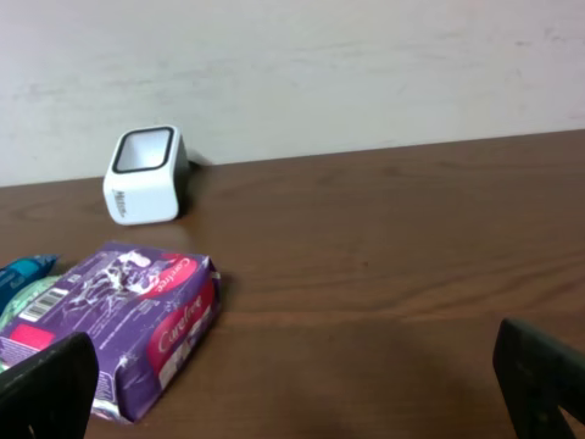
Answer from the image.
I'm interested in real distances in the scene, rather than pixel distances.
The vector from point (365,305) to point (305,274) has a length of 7 centimetres.
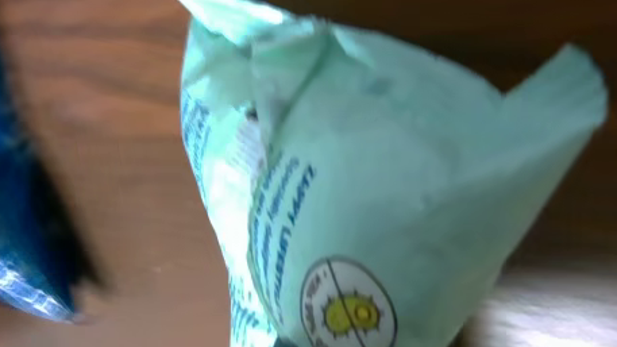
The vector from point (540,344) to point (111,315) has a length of 19 centimetres.
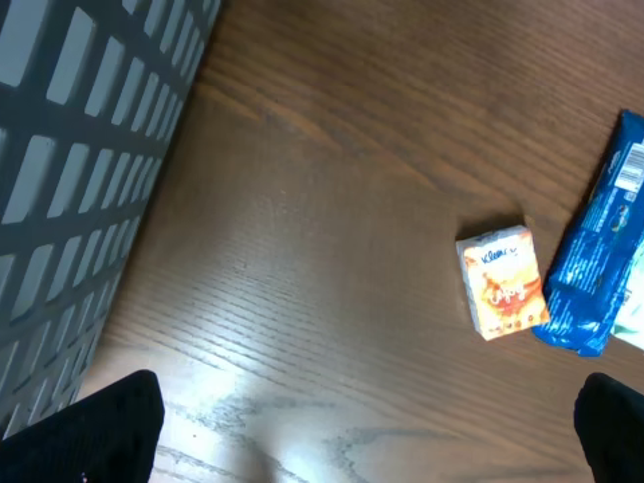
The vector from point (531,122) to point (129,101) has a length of 27 centimetres.
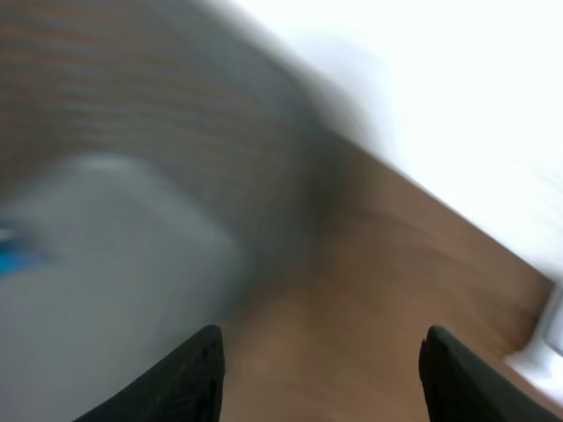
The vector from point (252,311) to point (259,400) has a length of 10 centimetres.
